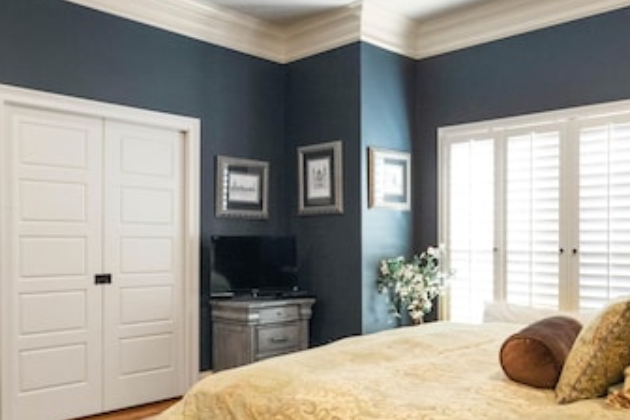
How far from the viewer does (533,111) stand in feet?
15.2

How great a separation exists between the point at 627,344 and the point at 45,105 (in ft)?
10.7

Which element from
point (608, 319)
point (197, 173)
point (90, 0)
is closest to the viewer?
point (608, 319)

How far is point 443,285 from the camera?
16.0ft

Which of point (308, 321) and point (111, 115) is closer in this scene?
point (111, 115)

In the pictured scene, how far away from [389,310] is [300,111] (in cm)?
177

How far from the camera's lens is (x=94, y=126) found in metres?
3.89

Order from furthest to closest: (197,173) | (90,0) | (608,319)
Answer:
1. (197,173)
2. (90,0)
3. (608,319)

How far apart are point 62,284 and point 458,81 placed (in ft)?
11.1

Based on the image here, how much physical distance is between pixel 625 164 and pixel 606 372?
2829 millimetres

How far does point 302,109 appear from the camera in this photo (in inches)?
201

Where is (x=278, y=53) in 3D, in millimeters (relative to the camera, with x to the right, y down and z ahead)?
(-330, -1346, 5152)

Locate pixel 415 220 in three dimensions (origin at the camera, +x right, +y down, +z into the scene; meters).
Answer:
(0.80, 0.08, 5.19)

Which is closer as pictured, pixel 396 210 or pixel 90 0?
pixel 90 0

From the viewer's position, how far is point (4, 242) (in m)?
3.35

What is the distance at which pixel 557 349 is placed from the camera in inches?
76.3

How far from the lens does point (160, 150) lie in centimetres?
429

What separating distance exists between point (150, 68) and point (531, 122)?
2783 millimetres

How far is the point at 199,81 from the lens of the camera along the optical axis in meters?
4.52

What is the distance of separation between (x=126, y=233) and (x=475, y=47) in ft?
10.0

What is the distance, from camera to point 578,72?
446 cm

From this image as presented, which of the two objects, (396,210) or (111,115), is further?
(396,210)

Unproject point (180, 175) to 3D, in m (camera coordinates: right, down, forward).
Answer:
(-1.02, -0.26, 4.43)
